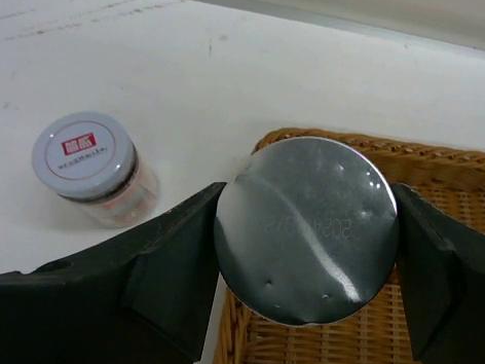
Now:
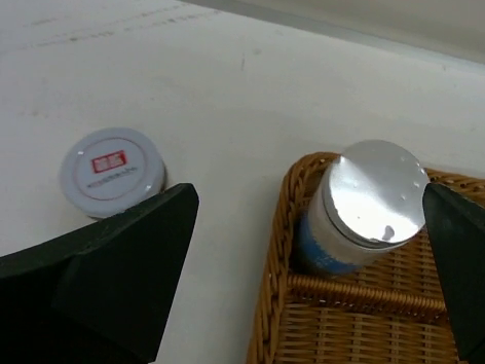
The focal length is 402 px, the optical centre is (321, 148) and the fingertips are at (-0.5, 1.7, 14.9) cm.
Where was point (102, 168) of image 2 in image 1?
[72, 149]
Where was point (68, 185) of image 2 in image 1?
[40, 167]
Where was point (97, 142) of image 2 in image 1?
[66, 126]
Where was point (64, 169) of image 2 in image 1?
[35, 152]
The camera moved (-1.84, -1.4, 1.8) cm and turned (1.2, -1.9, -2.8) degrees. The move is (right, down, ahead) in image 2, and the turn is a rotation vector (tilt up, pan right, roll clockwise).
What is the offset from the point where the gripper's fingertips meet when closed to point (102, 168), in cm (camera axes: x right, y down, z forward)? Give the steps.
Same point in image 1: (72, 149)
Lens distortion: small
Without the rotation = (72, 149) rotated by (-1.2, 1.9, 2.8) degrees = (90, 146)
Shift in y = 146 - 168 = -22 px
Pixels from centre = 146 - 148 = -2 px
Depth = (focal length × move down - pixels from centre × move ahead) / shift = (402 × (-1.4) - (-2) × 1.8) / (-22) = (-562.8 - (-3.6)) / (-22) = -559.2 / (-22) = 25.4 cm
Right of the camera ≈ -14.0 cm
Down from the camera ≈ 1.2 cm
Offset = (right, down, depth) - fingertips = (-14.0, 1.2, 25.4) - (-0.5, 1.7, 14.9) = (-13.5, -0.5, 10.5) cm
If I closed now, would that point be between the fingertips? no
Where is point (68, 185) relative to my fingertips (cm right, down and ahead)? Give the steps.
Same point in image 1: (40, 167)
Lens distortion: small
Without the rotation = (40, 167) rotated by (-1.2, 1.9, 2.8) degrees = (58, 162)
Shift in y = 162 - 185 = -23 px
Pixels from centre = 162 - 148 = 14 px
Depth = (focal length × move down - pixels from centre × move ahead) / shift = (402 × (-1.4) - 14 × 1.8) / (-23) = (-562.8 - 25.2) / (-23) = -588 / (-23) = 25.6 cm
Right of the camera ≈ -16.3 cm
Down from the camera ≈ 2.4 cm
Offset = (right, down, depth) - fingertips = (-16.3, 2.4, 25.6) - (-0.5, 1.7, 14.9) = (-15.8, 0.7, 10.7) cm
If I closed now, would that point be between the fingertips? no
